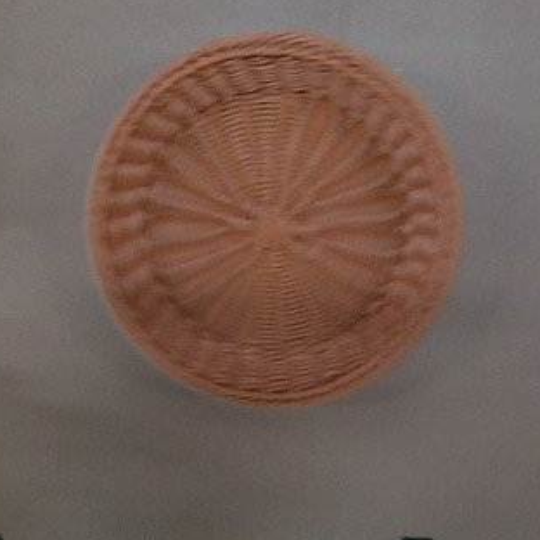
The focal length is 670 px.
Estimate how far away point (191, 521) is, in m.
0.666
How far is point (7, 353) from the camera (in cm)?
63.5
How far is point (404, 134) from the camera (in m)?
0.508
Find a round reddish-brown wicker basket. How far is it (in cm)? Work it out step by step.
Pixel: (274, 215)
Edge pixels: (89, 219), (461, 219)
Apparent size = 461 - 89 = 372 px
True size: about 29.1 cm
Depth = focal length * true size / apparent size = 670 * 29.1 / 372 = 52.4 cm
